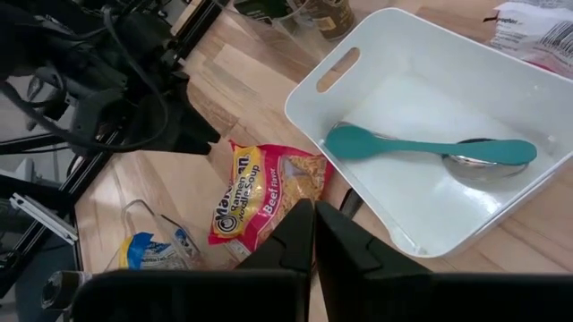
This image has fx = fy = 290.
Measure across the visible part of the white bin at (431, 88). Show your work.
Real size ≈ 16.2 cm
Edges: (353, 187), (508, 56)
Size in pixels = √((508 - 353)² + (187 - 56)²) = 203 px
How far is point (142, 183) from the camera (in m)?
0.535
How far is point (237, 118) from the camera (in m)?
0.456
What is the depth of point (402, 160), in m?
0.285
